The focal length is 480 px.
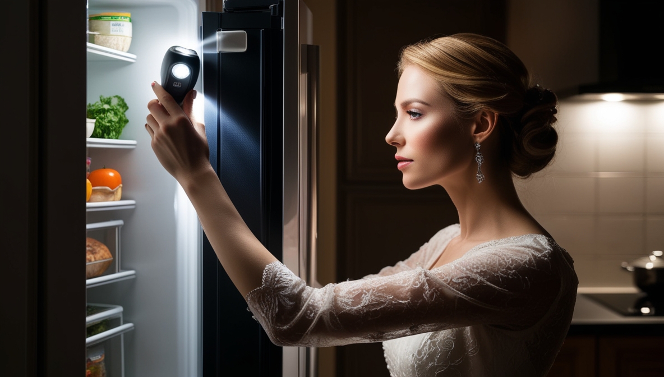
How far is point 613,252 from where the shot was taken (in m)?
2.39

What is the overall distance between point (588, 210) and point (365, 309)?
2.04 m

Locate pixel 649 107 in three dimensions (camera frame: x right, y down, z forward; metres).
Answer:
(1.60, -0.41, 2.41)

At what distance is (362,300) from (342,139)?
1.71 metres

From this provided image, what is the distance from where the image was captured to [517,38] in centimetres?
237

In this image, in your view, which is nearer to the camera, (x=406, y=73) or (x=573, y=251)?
(x=406, y=73)

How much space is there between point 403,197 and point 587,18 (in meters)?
1.19

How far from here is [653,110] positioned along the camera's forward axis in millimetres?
2404

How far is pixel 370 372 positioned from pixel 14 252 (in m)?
2.11

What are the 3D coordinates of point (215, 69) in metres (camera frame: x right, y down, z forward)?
(-0.21, -0.22, 0.87)

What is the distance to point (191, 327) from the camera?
3.23 ft

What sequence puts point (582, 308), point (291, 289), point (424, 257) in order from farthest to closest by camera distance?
point (582, 308) → point (424, 257) → point (291, 289)

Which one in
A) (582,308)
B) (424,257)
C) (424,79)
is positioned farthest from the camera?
(582,308)

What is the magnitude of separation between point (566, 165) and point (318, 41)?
1408mm

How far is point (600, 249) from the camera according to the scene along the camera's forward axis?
7.87 ft

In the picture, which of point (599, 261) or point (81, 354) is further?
point (599, 261)

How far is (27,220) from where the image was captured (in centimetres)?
59

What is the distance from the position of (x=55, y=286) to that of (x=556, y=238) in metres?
2.35

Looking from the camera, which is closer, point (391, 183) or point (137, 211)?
point (137, 211)

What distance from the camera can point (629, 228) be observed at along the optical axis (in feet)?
7.84

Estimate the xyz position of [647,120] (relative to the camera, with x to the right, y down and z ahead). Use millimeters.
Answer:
(1594, -341, 2404)

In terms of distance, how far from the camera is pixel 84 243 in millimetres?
651

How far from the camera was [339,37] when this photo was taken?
2.41 metres
